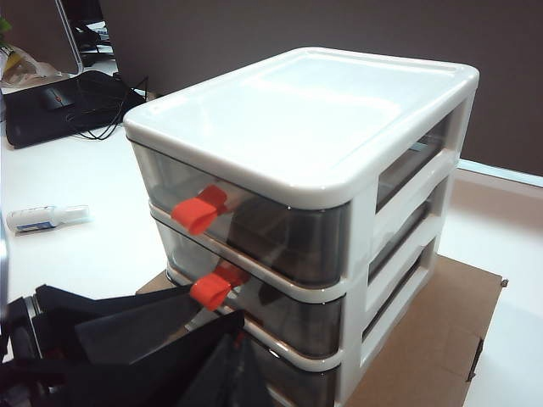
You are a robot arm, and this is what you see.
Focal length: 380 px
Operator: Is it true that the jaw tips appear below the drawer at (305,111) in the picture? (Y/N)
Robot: Y.
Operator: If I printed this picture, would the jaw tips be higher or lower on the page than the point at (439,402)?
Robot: Higher.
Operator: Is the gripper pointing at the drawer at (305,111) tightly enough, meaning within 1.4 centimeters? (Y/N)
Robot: N.
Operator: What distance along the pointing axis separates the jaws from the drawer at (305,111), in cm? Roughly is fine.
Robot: 13 centimeters.
